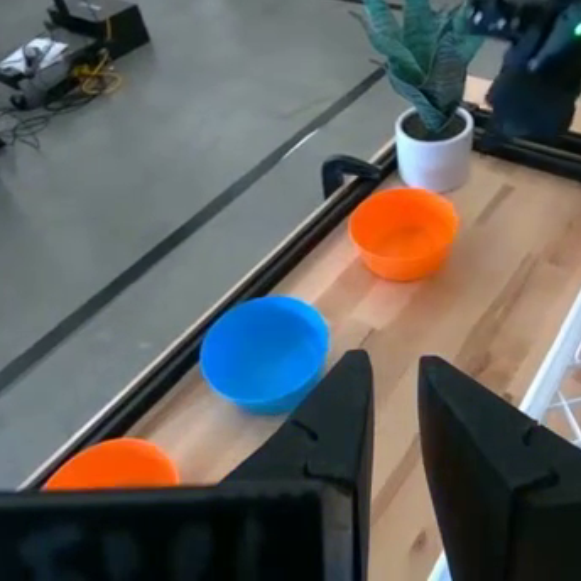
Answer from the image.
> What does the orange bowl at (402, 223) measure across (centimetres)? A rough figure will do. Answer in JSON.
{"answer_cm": 12}
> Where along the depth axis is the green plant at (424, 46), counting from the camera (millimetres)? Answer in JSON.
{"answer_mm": 603}
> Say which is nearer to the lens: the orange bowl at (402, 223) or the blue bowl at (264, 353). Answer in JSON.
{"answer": "blue bowl"}
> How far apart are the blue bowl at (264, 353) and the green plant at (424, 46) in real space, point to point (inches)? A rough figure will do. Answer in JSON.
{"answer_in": 15}
